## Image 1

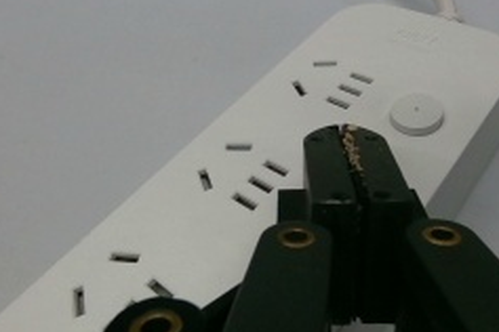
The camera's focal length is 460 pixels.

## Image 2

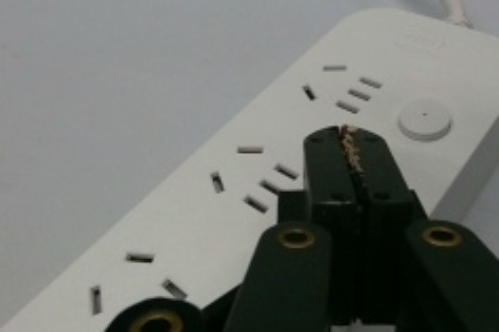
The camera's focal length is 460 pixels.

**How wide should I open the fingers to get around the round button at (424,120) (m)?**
0.014

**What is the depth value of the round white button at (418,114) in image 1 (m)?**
0.126

